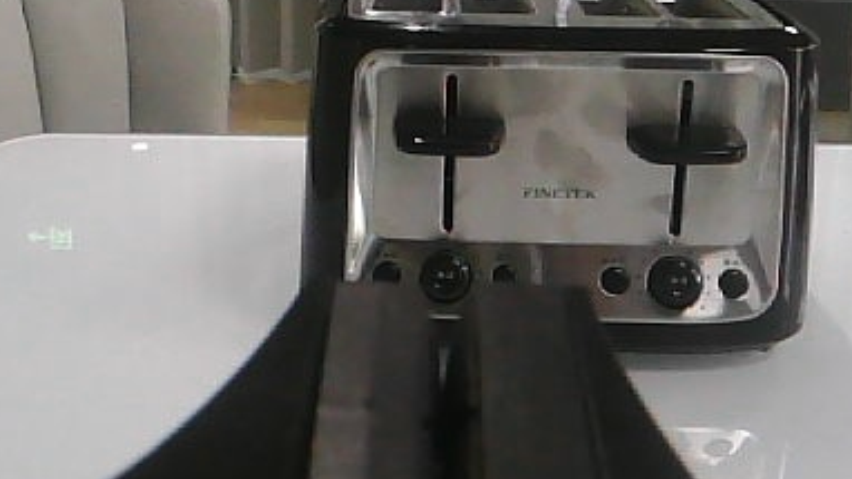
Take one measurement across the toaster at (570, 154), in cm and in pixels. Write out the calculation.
Actual size: about 25.0 cm
Edges: (308, 139), (809, 168)
Size in pixels = sqrt((809 - 308)^2 + (168 - 139)^2) = 502 px
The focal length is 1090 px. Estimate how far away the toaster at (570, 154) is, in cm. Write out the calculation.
Depth = focal length * actual size / size in pixels = 1090 * 25.0 / 502 = 54.3 cm
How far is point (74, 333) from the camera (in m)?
0.593
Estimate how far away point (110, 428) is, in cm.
50.1
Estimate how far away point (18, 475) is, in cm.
46.5
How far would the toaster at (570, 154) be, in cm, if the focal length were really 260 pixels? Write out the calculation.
Depth = focal length * actual size / size in pixels = 260 * 25.0 / 502 = 12.9 cm
